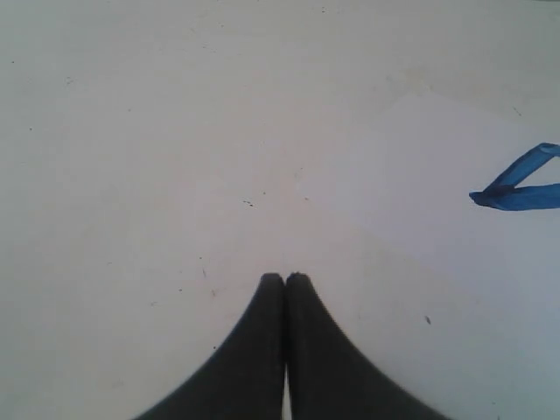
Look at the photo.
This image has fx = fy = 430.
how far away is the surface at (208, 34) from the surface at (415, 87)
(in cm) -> Around 25.1 cm.
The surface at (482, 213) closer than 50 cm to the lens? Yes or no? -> Yes
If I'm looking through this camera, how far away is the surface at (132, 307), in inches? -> It's 9.8 in away.
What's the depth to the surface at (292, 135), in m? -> Around 0.380 m.
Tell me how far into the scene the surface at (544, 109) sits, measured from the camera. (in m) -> I'd say 0.423 m.
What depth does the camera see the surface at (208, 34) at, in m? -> Depth: 0.523 m.
